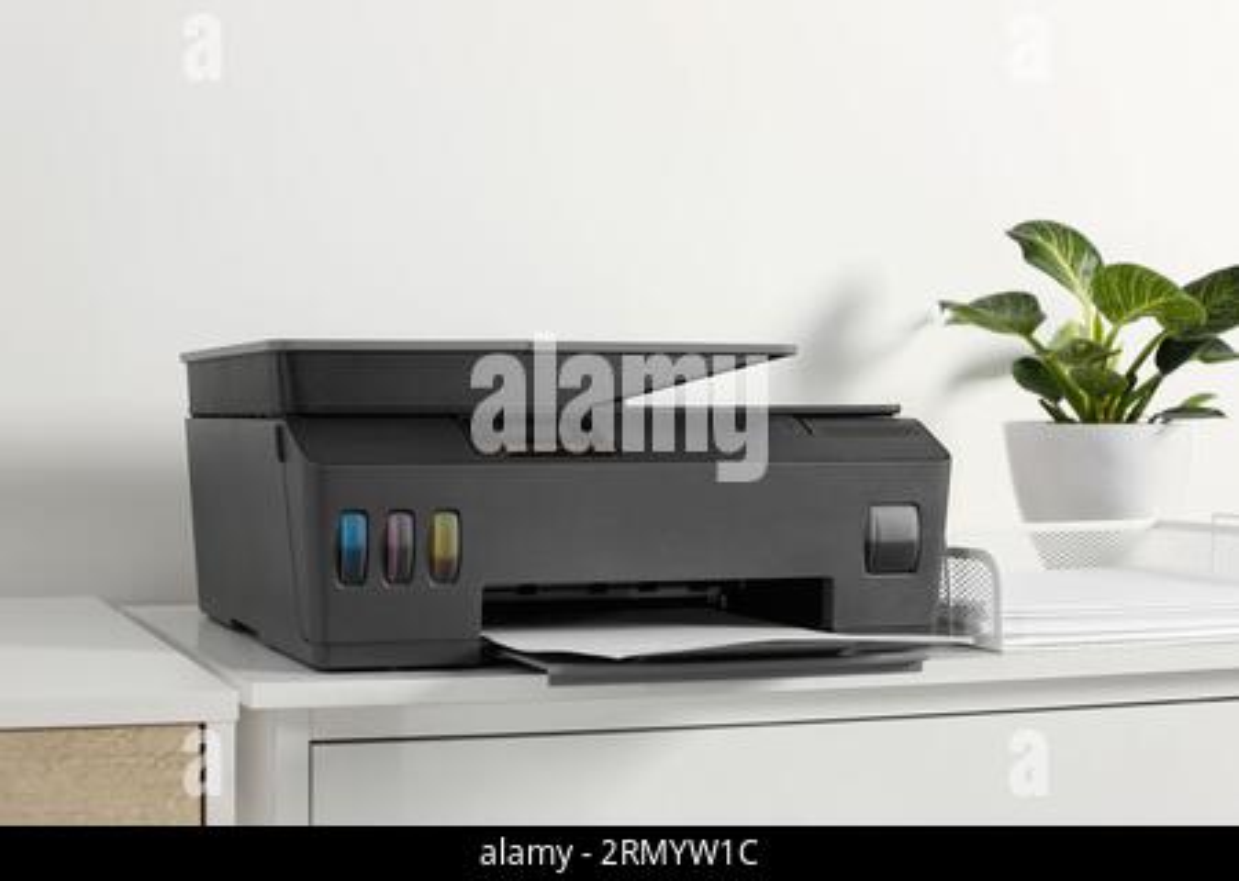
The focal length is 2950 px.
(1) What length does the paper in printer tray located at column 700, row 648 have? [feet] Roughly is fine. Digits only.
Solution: 1
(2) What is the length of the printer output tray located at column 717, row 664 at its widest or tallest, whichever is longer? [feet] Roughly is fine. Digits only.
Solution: 1
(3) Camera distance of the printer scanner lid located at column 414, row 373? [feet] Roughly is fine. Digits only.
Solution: 7
